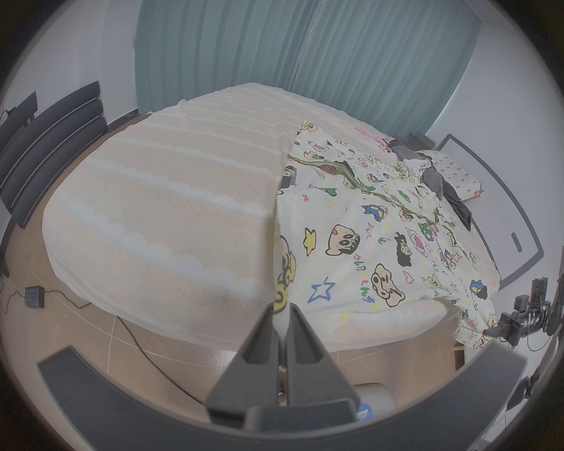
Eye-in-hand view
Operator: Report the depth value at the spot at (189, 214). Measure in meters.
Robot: 0.138 m
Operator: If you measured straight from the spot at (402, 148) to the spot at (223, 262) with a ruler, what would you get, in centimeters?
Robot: 81.7 cm
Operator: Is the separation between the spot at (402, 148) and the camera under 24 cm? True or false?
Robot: false
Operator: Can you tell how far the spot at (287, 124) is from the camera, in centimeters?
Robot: 38.6 cm
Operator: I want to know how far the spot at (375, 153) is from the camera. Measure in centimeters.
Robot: 49.1 cm
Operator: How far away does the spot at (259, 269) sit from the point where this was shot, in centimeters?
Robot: 12.7 cm
